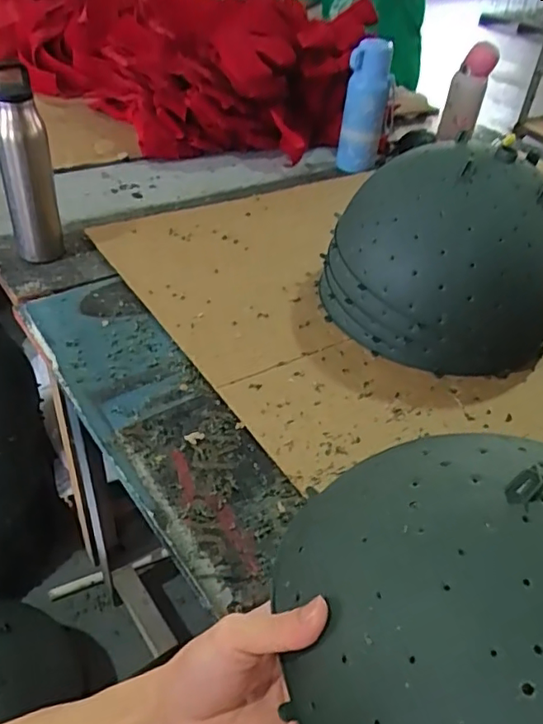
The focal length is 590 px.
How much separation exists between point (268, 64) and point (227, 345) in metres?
0.609

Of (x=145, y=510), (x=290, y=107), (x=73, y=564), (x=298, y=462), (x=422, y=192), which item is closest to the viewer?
(x=145, y=510)

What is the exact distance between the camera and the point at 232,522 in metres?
0.527

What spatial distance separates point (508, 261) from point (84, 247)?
0.592m

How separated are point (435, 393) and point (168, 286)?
1.208 feet

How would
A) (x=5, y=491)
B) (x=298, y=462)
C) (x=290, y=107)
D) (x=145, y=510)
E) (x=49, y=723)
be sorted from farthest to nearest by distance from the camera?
(x=290, y=107) > (x=5, y=491) > (x=298, y=462) > (x=145, y=510) > (x=49, y=723)

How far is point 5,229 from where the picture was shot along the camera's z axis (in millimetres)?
936

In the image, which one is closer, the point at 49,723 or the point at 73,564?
the point at 49,723

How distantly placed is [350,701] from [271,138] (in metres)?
1.011

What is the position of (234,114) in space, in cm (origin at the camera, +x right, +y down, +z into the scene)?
(-6.7, -45.1, 107.4)

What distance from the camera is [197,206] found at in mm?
980

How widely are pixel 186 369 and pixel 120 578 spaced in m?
0.655

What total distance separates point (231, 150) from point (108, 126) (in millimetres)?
281

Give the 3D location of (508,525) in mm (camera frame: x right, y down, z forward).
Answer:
(123, 85, 303)

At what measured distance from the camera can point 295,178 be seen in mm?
1098

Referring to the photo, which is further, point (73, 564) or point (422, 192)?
point (73, 564)

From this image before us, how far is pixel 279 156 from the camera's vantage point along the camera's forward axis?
3.770 ft

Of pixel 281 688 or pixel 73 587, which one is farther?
pixel 73 587

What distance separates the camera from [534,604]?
0.908 ft

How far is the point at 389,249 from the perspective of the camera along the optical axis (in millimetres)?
660

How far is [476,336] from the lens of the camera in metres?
0.659

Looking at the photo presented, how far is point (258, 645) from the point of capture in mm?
324

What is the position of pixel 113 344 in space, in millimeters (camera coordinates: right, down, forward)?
(-188, -21, 699)
